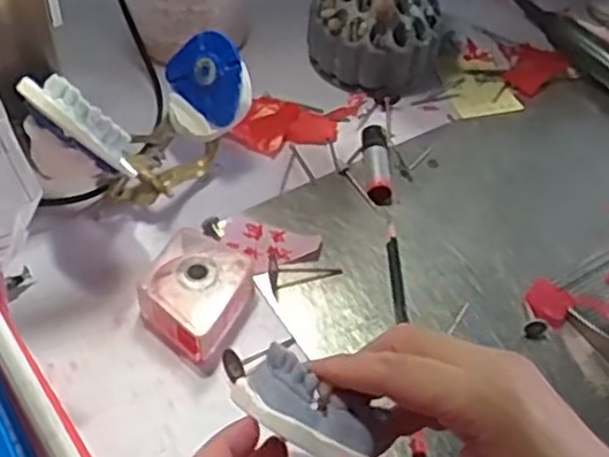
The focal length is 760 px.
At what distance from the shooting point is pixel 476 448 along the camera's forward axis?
0.287 meters

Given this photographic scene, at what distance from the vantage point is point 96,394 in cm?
41.7

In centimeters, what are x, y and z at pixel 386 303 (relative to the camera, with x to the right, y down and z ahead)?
(5.0, 4.6, 46.8)

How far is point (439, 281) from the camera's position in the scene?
19.09 inches

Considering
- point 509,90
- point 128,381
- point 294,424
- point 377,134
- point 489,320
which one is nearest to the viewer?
point 294,424

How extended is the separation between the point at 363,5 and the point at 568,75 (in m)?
0.191

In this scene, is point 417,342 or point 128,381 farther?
point 128,381

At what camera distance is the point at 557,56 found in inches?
24.99

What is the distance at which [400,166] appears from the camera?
541 mm

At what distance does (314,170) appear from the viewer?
0.540 m

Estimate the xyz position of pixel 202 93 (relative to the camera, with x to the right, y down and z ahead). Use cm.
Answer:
(-6.9, -9.0, 50.5)

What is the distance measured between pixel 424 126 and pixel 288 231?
156 millimetres

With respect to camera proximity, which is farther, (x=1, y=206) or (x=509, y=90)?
(x=509, y=90)

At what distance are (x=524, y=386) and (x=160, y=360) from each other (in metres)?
0.217

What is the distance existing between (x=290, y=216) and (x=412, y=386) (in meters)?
0.231

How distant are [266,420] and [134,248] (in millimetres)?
205

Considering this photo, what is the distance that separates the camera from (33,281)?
1.506 ft

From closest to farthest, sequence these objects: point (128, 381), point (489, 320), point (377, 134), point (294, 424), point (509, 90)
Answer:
1. point (294, 424)
2. point (128, 381)
3. point (489, 320)
4. point (377, 134)
5. point (509, 90)

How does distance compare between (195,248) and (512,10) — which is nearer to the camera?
(195,248)

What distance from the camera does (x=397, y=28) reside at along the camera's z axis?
1.855 ft

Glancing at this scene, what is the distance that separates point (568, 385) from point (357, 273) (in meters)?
0.141

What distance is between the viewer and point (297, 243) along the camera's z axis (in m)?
0.489

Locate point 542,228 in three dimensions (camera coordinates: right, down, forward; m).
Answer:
(0.160, 0.000, 0.513)
